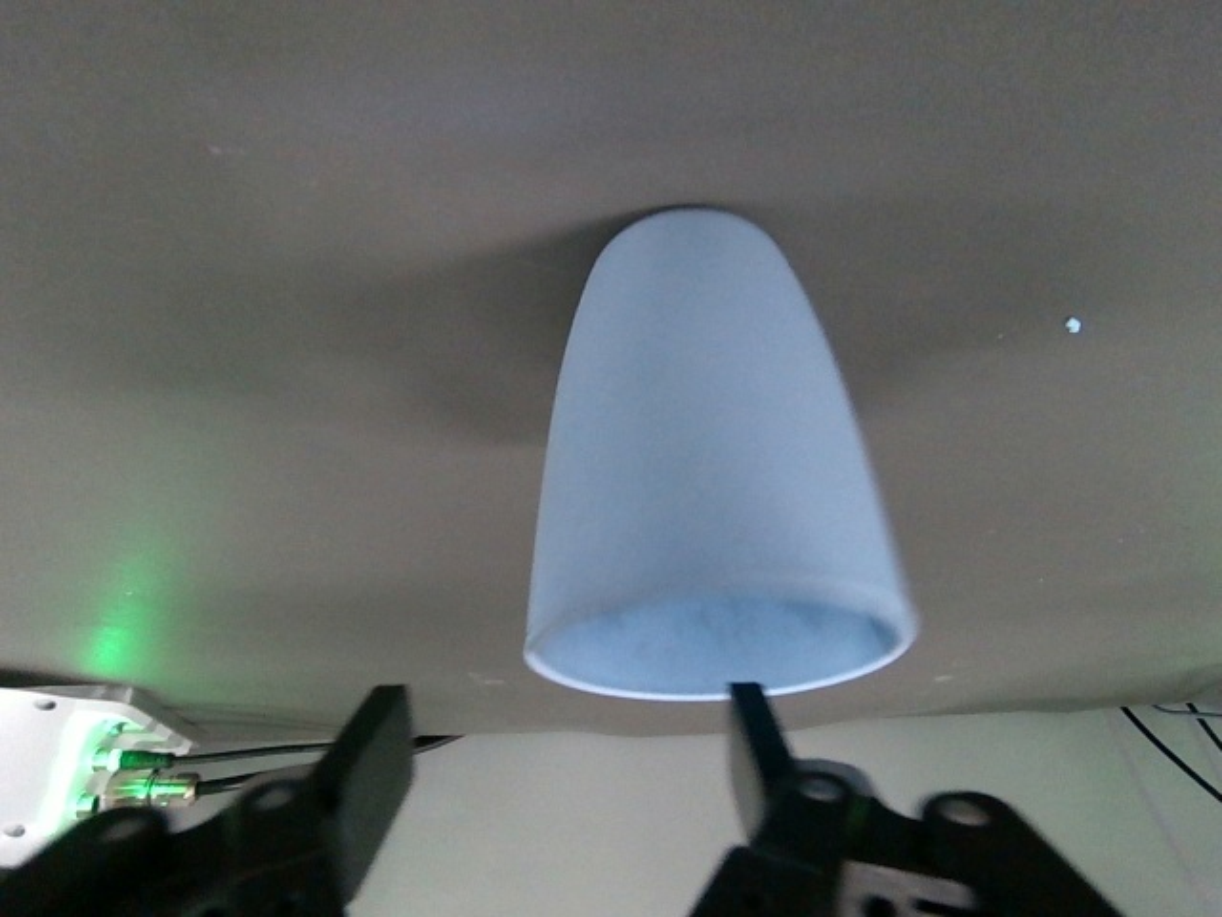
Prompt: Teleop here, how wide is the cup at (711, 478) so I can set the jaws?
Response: About 67 mm

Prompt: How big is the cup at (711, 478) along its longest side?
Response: About 114 mm

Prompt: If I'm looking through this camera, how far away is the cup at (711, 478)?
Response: About 130 mm

